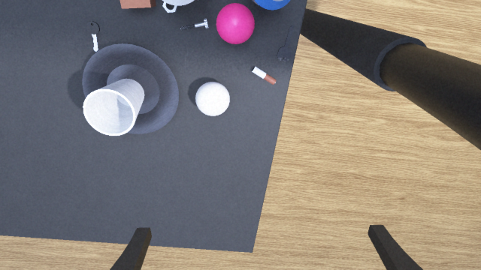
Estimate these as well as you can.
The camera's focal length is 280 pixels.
How close are the fingertips to the cup, distance-wise? Reply in plain English. -> The cup lies roughly 41.6 centimeters from the fingertips.
If the end effector wanted to touch the ball located at 235,23, how should it shift along each of its own axes? Reply in plain English. -> To touch the ball located at 235,23, the robot must shift its gripper 1.2 centimeters left, 6.2 centimeters up and 32.3 centimeters forward.
In this wrist-cam shot, is the bolt on the left or the right side of the fingers? Reply in plain English. -> Relative to the gripper, the bolt is on the left.
Which gripper-frame move puts the fingers right at the nut? Reply in plain English. -> The gripper-frame move from the fingertips to the nut is 11.1 centimeters left, 7.7 centimeters up and 36.8 centimeters forward.
How far should you strafe to line up with the plate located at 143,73? Reply in plain English. -> The side offset from the fingertips to the plate works out to 16.7 centimeters left.
From the wrist camera view, is the battery on the gripper's left side? -> No
Need the vertical delta between the gripper's pointing axis and the bolt in tool coordinates. Reply in plain English. -> In the gripper frame, the vertical correction needed to align with the bolt is 5.6 centimeters up.
Which side would I find the ball located at 212,98 on relative to my fingers, left or right? Reply in plain English. -> To bring the tool in line with the ball located at 212,98, nudge it left.
